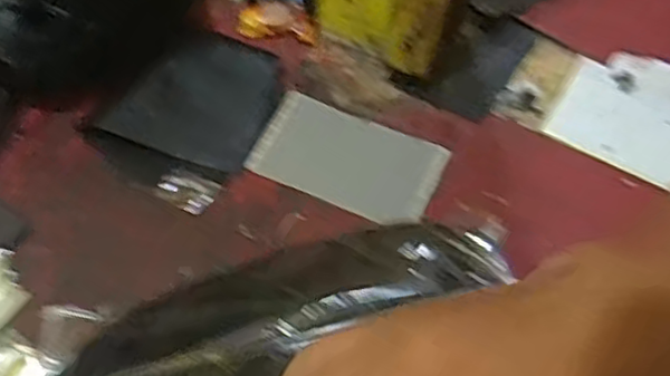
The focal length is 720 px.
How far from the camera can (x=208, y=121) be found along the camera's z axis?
889mm

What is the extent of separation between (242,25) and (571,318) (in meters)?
0.819

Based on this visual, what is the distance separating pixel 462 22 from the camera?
0.987 meters

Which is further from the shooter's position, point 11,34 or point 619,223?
point 619,223

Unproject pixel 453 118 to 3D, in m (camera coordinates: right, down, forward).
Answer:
(0.147, -0.086, 0.932)

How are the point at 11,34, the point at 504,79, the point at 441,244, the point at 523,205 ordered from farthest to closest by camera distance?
the point at 504,79 → the point at 523,205 → the point at 11,34 → the point at 441,244

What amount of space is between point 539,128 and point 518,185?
10.2 cm

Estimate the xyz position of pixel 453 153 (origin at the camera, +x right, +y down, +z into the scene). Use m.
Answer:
(0.142, -0.041, 0.899)

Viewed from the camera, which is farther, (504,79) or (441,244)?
(504,79)

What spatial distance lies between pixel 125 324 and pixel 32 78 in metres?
0.373

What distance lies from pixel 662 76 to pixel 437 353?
3.015 feet

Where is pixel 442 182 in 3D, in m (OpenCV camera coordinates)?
(0.126, -0.006, 0.877)

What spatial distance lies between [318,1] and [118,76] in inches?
10.91

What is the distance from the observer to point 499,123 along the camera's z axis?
37.16 inches

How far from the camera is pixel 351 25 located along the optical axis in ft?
3.157

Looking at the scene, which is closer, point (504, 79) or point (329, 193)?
point (329, 193)

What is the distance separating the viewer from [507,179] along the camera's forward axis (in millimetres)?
890

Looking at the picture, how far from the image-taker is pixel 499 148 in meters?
0.916

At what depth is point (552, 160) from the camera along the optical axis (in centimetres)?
92.0

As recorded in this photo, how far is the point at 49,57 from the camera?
81.1 centimetres

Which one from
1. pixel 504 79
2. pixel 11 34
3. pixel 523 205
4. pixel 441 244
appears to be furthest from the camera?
pixel 504 79

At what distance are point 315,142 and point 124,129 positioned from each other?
9.17 inches

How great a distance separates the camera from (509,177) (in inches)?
35.18
